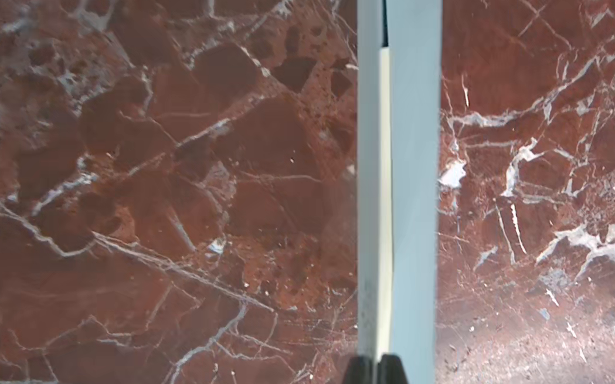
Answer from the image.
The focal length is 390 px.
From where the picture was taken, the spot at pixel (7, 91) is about 32.8cm away.
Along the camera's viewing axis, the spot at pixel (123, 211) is 31.3cm out.
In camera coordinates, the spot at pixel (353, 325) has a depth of 28.3cm.
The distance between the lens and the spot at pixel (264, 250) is 29.2cm.
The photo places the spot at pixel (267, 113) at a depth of 28.6cm.
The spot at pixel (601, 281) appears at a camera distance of 24.2cm.
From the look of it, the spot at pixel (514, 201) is 25.2cm from the camera.
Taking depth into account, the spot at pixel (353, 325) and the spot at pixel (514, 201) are 13.7cm apart.
